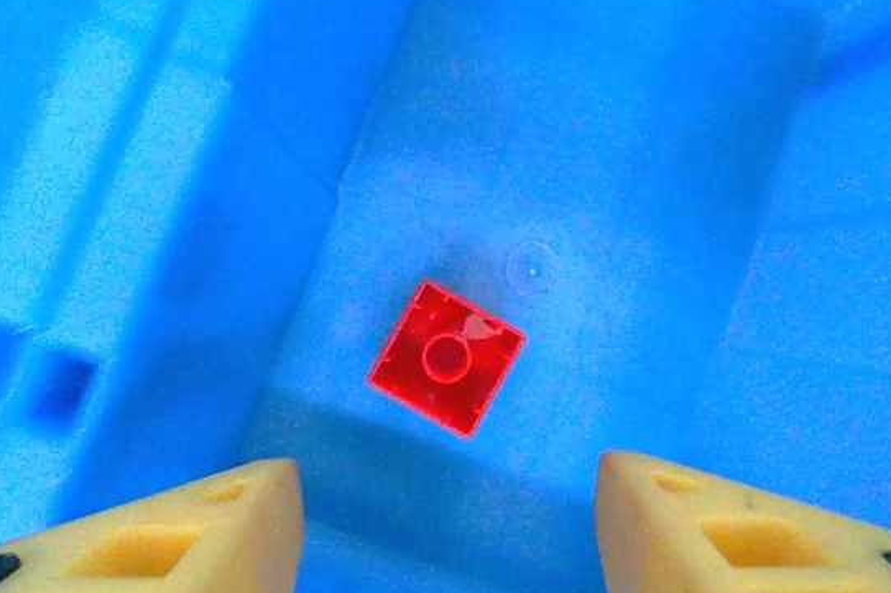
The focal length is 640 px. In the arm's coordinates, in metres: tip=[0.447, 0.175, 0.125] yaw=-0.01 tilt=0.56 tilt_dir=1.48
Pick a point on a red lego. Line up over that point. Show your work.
Red lego: at (444, 357)
Going straight down, the gripper lands at: (435, 411)
Offset right in the picture: about 0.003 m
Offset up in the picture: about 0.014 m
Picture right, in the arm's axes = (cos(yaw), sin(yaw)) = (cos(-0.01), sin(-0.01)) = (1.000, -0.010)
Picture up, in the arm's axes = (-sin(yaw), cos(yaw)) = (0.010, 1.000)
Move = offset right * picture right + offset up * picture up = 0.003 * (1.000, -0.010) + 0.014 * (0.010, 1.000) = (0.003, 0.014) m
Goal = tip + move = (0.447, 0.175) + (0.003, 0.014) = (0.450, 0.189) m
Distance to move = sqrt(0.003^2 + 0.014^2) = 0.014 m
Lined up already (within 0.02 m)? 0.014 < 0.02, so yes
